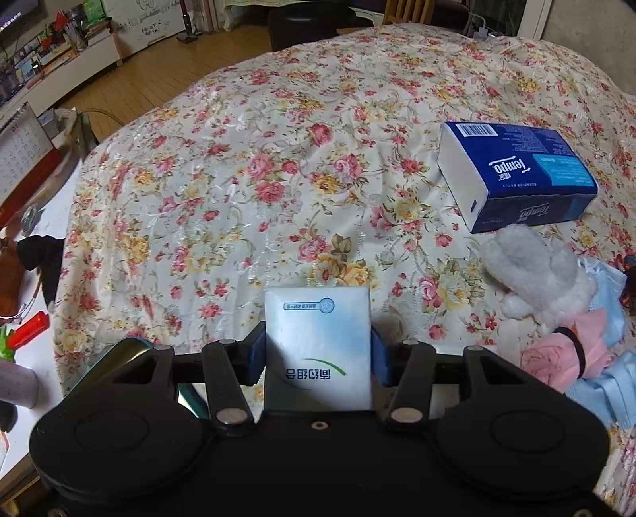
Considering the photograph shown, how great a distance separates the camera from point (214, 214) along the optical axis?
0.838 feet

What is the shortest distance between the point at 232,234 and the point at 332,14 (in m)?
1.149

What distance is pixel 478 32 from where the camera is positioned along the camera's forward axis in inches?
26.31

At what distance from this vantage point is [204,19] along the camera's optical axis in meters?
1.487

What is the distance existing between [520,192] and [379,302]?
14.4 centimetres

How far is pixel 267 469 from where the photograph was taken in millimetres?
46

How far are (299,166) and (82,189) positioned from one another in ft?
1.089

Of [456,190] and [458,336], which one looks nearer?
[458,336]

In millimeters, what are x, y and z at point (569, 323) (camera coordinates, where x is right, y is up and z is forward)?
(174, -45, 150)

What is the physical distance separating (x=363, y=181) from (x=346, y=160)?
29 mm

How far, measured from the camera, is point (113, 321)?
0.268 meters

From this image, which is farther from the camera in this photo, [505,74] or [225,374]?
[505,74]

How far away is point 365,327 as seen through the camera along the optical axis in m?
0.122

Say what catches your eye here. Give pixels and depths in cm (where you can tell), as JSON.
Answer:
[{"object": "blue rectangular Tempo tissue pack", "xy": [517, 175], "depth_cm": 19.3}, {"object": "floral bedspread", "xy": [278, 167], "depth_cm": 26.4}, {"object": "white fluffy plush toy", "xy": [537, 275], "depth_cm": 15.8}, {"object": "black band", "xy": [580, 347]}]

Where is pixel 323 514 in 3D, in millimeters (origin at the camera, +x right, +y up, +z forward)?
(0, -42, 35)

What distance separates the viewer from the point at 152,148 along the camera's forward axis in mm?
315

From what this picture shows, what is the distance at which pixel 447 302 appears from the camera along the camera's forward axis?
20.5 centimetres

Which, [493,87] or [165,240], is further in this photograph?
[493,87]
